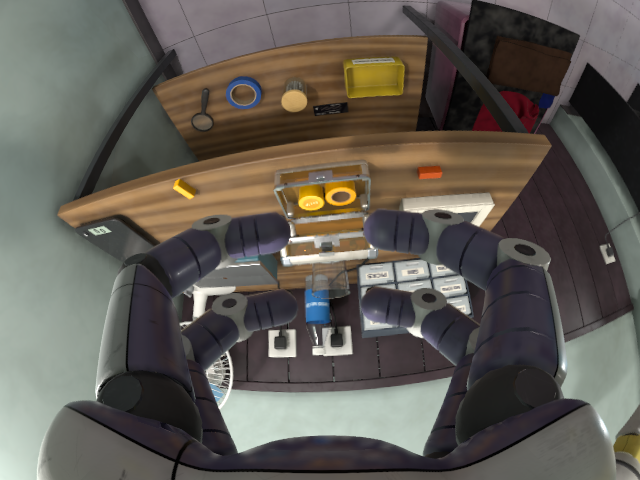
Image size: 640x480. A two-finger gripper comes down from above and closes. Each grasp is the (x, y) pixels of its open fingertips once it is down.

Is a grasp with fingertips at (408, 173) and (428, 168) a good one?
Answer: No

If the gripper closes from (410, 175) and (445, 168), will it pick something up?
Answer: Yes

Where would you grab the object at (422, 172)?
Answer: [[411, 169], [445, 171]]

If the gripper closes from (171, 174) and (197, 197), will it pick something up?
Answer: Yes

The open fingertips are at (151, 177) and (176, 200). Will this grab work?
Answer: No

